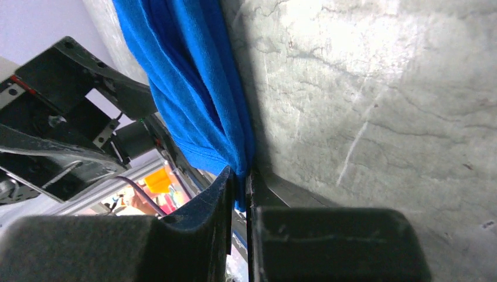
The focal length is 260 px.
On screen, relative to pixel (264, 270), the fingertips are higher.
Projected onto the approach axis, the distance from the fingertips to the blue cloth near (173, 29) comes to 0.03 m.
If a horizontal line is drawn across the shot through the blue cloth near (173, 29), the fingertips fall below it.
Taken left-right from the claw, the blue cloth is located 0.03 m left.
